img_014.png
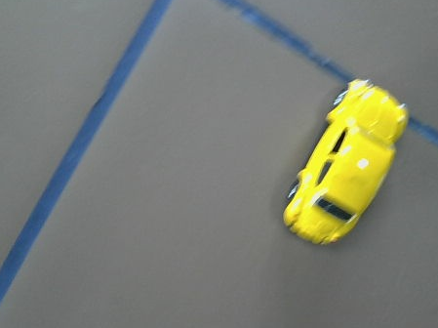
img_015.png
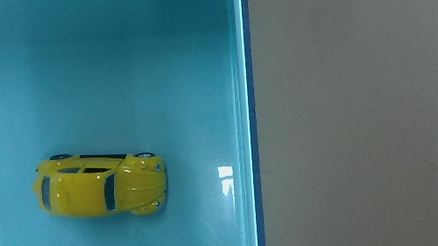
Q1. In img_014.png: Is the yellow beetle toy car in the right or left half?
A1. Right

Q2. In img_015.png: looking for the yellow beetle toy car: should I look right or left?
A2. Left

